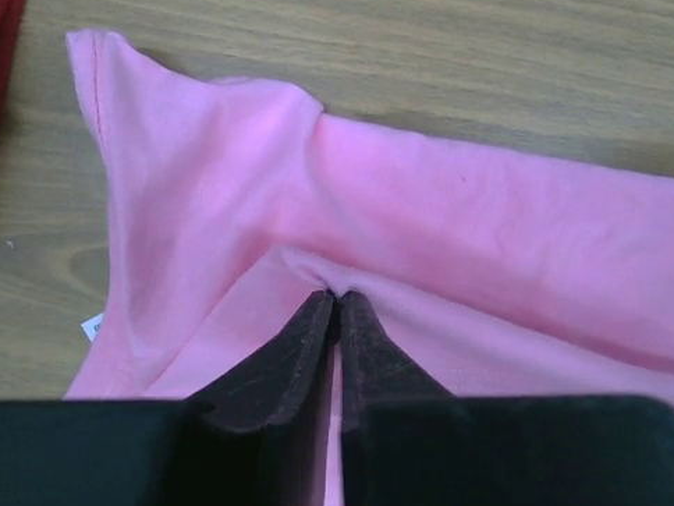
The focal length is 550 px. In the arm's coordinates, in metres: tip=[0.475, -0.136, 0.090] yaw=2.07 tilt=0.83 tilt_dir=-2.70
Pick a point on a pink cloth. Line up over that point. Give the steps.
Pink cloth: at (525, 273)
Going straight down, the gripper lands at: (336, 279)
Gap right in the picture ≈ 0.075 m
Gap up in the picture ≈ -0.001 m
Picture right, in the arm's axes = (cos(yaw), sin(yaw)) = (cos(2.07), sin(2.07)) = (-0.479, 0.878)
Picture up, in the arm's axes = (-sin(yaw), cos(yaw)) = (-0.878, -0.479)
Move = gap right · picture right + gap up · picture up = 0.075 · (-0.479, 0.878) + (-0.001) · (-0.878, -0.479) = (-0.035, 0.066) m
Goal = tip + move = (0.475, -0.136) + (-0.035, 0.066) = (0.440, -0.070) m
Distance to move = √((-0.035)² + 0.066²) = 0.075 m
Lined up to begin with (within 0.02 m)? 0.075 ≥ 0.02, so no
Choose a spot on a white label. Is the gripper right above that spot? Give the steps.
White label: at (92, 325)
Going straight down, the gripper lands at: (336, 279)
Gap right in the picture ≈ -0.097 m
Gap up in the picture ≈ -0.020 m
Picture right, in the arm's axes = (cos(yaw), sin(yaw)) = (cos(2.07), sin(2.07)) = (-0.479, 0.878)
Picture up, in the arm's axes = (-sin(yaw), cos(yaw)) = (-0.878, -0.479)
Move = gap right · picture right + gap up · picture up = -0.097 · (-0.479, 0.878) + (-0.020) · (-0.878, -0.479) = (0.064, -0.076) m
Goal = tip + move = (0.475, -0.136) + (0.064, -0.076) = (0.539, -0.212) m
Distance to move = √(0.064² + (-0.076)²) = 0.099 m
Lined up (within 0.02 m)? 0.099 ≥ 0.02, so no
